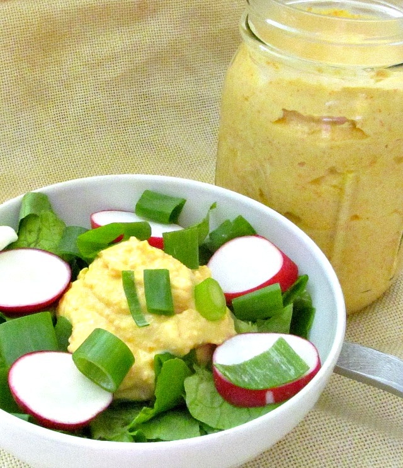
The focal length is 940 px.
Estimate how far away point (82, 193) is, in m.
0.415
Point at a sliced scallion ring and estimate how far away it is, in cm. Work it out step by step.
Pixel: (104, 359)
Endpoints: (86, 338), (121, 382)
Size in pixels = sqrt((121 - 86)**2 + (382 - 338)**2) = 56 px
True size ~ 2.0 cm
Depth = focal length * true size / size in pixels = 940 * 2.0 / 56 = 33.6 cm
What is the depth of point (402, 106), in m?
0.391
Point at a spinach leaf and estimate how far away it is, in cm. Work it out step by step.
Pixel: (216, 404)
Endpoints: (184, 387), (252, 419)
Size in pixels = sqrt((252 - 184)**2 + (419 - 387)**2) = 75 px
True size ~ 2.7 cm
Depth = focal length * true size / size in pixels = 940 * 2.7 / 75 = 33.8 cm
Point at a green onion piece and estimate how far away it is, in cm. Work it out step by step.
Pixel: (266, 368)
Endpoints: (226, 376), (303, 360)
Size in pixels = sqrt((303 - 226)**2 + (376 - 360)**2) = 79 px
True size ~ 2.9 cm
Depth = focal length * true size / size in pixels = 940 * 2.9 / 79 = 34.5 cm
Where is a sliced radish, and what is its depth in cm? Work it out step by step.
Pixel: (263, 370)
Endpoints: (213, 375), (318, 359)
Size in pixels = sqrt((318 - 213)**2 + (375 - 359)**2) = 106 px
True size ~ 3.9 cm
Depth = focal length * true size / size in pixels = 940 * 3.9 / 106 = 34.6 cm
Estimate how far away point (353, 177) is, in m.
0.404
